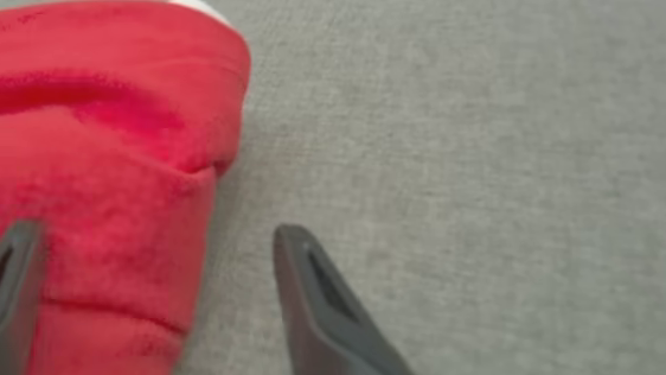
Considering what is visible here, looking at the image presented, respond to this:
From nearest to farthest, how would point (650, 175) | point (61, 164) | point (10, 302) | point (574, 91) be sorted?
point (10, 302) → point (61, 164) → point (650, 175) → point (574, 91)

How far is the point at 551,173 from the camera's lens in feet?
0.496

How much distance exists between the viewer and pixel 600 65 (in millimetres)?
181

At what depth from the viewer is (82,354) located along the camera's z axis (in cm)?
9.1

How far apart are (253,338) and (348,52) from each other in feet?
0.349

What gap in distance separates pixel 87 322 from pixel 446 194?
89 millimetres

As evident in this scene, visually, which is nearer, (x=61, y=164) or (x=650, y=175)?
(x=61, y=164)

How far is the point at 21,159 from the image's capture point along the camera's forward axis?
9.7 centimetres

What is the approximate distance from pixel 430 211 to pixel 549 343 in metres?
0.038

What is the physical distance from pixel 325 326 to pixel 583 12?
15.8cm

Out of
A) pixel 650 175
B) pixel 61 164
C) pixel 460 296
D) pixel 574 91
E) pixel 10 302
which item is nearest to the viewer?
pixel 10 302

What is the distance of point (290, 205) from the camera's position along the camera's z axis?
14.6 cm

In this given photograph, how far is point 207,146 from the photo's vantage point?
0.379 feet

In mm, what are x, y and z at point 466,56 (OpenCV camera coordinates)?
(37, -39, 188)

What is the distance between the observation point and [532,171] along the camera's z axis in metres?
0.152

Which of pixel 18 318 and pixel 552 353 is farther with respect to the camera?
pixel 552 353

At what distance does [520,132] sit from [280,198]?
0.062m

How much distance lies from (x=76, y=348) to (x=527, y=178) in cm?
10.9

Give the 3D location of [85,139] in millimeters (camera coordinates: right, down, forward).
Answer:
(-47, -10, 104)

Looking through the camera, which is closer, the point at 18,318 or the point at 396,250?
the point at 18,318

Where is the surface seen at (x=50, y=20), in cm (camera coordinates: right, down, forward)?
(-6.5, -4.0, 12.4)

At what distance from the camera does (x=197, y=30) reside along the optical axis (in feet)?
0.426

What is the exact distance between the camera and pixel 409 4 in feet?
0.709
